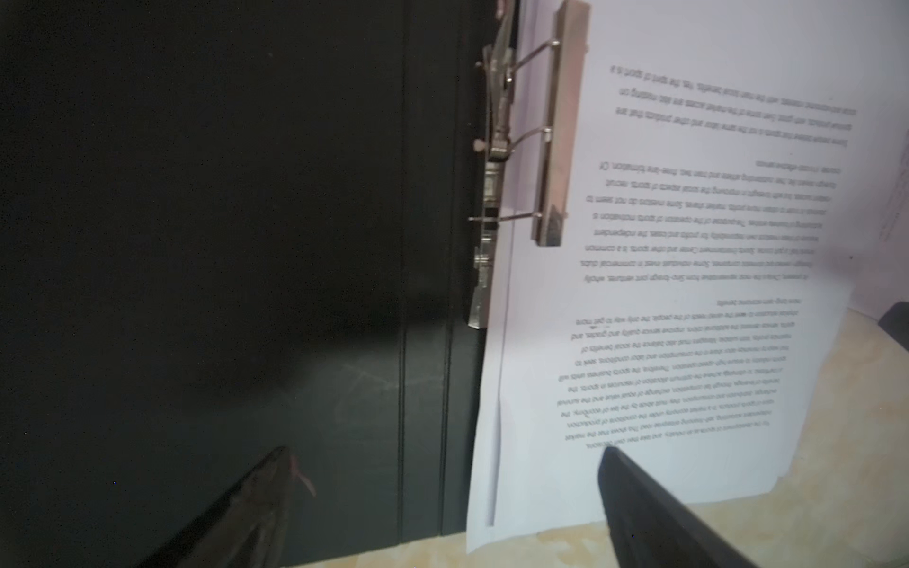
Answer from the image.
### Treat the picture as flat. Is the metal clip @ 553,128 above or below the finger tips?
above

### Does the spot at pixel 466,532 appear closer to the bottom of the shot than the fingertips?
yes

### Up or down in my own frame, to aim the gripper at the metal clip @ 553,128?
up

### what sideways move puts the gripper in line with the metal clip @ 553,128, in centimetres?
right: 3.6 centimetres

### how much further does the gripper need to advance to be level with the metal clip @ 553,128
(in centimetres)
5.0 centimetres

